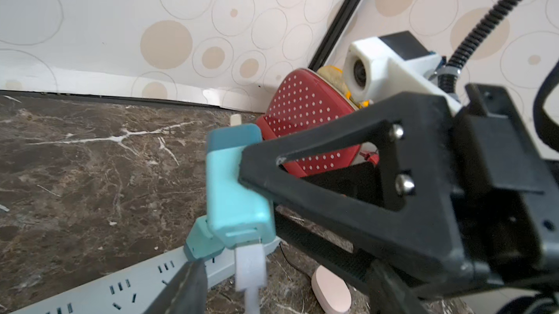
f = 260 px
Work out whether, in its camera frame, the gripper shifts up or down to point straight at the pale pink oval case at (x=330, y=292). down
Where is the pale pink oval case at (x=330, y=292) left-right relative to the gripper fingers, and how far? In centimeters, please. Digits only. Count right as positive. 6.1
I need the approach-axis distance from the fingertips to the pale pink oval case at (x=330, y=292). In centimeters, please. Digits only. 15.5
